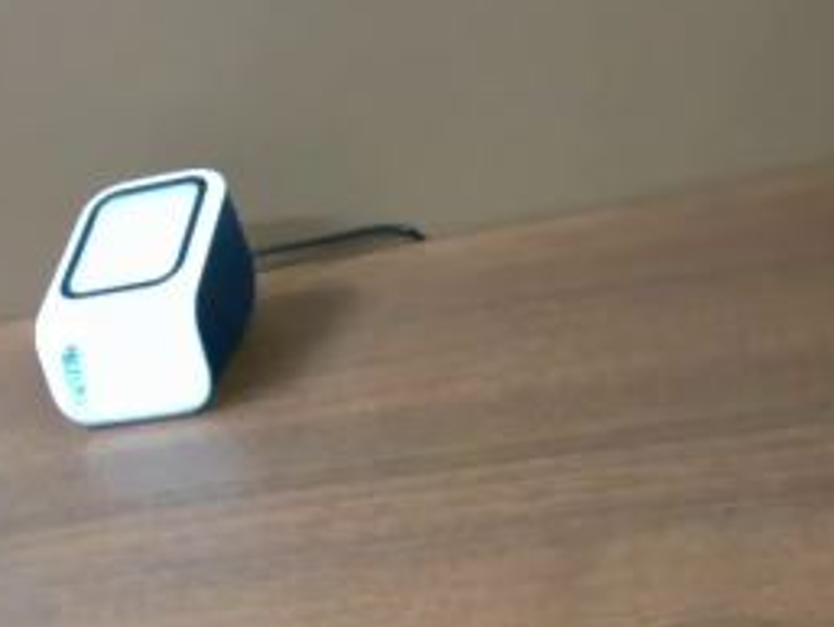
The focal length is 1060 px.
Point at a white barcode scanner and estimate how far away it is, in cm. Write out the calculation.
Location: (147, 303)
Endpoints: (41, 316), (256, 280)
Size in pixels = sqrt((256 - 41)^2 + (316 - 280)^2) = 218 px
Physical size: about 11.5 cm
Depth = focal length * physical size / size in pixels = 1060 * 11.5 / 218 = 55.9 cm
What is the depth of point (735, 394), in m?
0.430
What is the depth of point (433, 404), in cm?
47.9
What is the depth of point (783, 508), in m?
0.363
